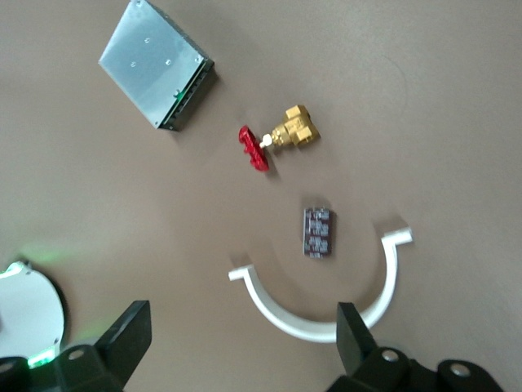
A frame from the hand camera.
How far past the fingertips, in the pointing direction, is the red handle seen at (254, 149)? [inches] Just the number.
Answer: 6.3
How far ahead of your fingertips is the grey metal box seen at (157, 63), counting only the way the gripper faces? [inches] Just the number.
Answer: 8.4
Must the end effector translate rightward to align with the grey metal box seen at (157, 63)?
Answer: no
Estimate the sideways and vertical offset of the red handle seen at (254, 149) from the gripper's line of sight. [inches] Just the number. Use signs: + is right and down.
Answer: (0.0, -3.8)
Looking at the wrist camera feed, what's the up/down separation between the grey metal box seen at (157, 63) and the gripper's pointing line? [inches] Just the number. Count down as positive.
Answer: -7.9
